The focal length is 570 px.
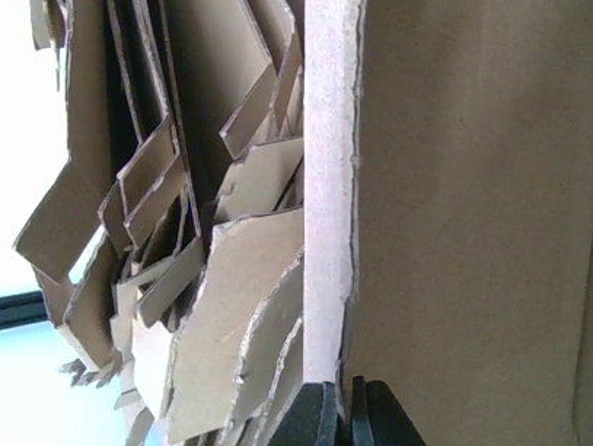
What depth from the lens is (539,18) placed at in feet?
0.43

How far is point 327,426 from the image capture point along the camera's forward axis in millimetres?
75

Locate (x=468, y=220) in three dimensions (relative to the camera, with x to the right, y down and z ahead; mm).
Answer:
(42, -1, 136)

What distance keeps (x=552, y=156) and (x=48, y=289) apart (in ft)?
0.67

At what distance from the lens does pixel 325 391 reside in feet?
0.28

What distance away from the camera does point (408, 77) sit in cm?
12.2

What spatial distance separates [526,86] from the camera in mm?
134

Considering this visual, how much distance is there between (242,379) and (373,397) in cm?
17.2

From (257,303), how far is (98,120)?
11.1cm

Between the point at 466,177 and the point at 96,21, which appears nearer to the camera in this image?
the point at 466,177

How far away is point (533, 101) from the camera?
0.14 m

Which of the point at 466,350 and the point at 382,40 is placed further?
the point at 466,350

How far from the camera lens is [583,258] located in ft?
0.51

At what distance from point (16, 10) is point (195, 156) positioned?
273 mm

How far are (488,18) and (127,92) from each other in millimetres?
196

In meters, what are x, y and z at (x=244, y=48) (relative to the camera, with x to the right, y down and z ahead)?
(-0.026, -0.086, 0.281)

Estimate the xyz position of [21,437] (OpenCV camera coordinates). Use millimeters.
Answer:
(-293, 229, 636)

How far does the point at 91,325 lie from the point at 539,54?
229 mm

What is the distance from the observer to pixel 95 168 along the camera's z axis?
0.25 metres

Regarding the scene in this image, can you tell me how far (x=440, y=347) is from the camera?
0.14 m

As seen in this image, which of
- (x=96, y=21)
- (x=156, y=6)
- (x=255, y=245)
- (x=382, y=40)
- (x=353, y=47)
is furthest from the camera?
(x=156, y=6)

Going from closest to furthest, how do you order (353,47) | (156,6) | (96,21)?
(353,47) → (96,21) → (156,6)

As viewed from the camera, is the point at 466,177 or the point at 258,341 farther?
the point at 258,341
